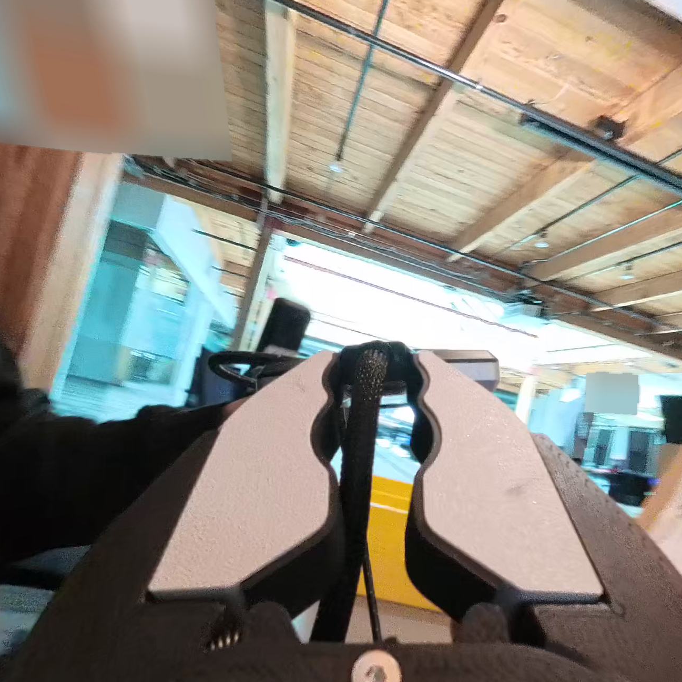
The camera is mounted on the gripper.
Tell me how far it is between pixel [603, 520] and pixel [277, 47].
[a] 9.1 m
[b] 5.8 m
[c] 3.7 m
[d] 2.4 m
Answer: c
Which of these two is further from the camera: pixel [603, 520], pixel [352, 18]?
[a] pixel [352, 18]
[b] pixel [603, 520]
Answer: a
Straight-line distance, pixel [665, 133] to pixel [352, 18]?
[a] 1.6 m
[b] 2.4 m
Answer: b
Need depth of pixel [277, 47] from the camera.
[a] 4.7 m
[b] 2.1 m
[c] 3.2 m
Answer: c
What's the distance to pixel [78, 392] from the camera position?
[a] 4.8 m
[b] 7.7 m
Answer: a
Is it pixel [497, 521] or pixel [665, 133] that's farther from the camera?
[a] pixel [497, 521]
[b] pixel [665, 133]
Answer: b
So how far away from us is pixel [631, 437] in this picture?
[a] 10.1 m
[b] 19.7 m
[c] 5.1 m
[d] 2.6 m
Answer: d
